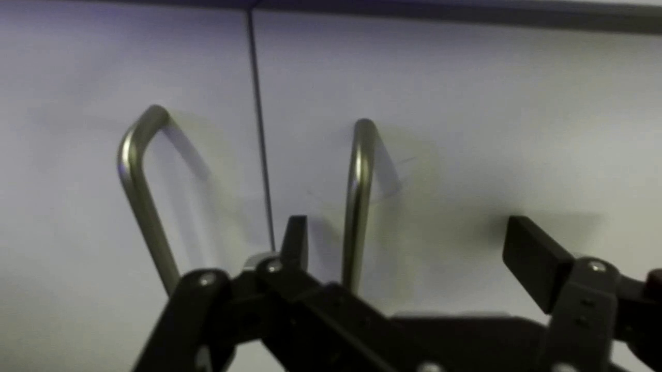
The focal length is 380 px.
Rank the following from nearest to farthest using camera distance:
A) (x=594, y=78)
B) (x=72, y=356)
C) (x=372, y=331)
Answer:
(x=372, y=331) < (x=594, y=78) < (x=72, y=356)

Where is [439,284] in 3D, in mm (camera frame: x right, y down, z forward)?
(53, 49, 191)

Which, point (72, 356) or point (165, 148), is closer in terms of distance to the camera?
point (165, 148)

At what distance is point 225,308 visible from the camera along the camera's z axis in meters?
0.107

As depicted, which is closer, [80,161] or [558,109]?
[558,109]

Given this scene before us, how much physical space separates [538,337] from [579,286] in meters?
0.023

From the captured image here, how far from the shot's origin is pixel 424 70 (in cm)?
12.6

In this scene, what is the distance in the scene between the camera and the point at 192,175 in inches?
6.54

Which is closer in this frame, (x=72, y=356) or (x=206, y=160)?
(x=206, y=160)

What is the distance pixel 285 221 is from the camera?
0.176 metres

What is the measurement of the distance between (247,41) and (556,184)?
126mm

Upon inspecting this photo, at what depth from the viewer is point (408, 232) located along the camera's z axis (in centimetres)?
17.1

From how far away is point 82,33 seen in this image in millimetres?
133

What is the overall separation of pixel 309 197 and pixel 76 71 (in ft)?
0.331

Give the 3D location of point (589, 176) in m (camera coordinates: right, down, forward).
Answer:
(0.096, -0.004, 0.142)

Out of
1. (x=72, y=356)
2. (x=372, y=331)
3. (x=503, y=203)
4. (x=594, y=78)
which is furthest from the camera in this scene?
(x=72, y=356)

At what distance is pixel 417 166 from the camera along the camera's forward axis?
0.488 ft

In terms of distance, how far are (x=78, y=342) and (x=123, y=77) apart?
0.243 metres

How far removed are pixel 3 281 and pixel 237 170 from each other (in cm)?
19.6

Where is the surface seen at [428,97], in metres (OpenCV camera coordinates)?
(0.033, -0.031, 0.131)

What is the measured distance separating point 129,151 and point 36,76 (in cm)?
6.1

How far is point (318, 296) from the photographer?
94 millimetres

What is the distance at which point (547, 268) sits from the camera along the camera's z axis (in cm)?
12.9
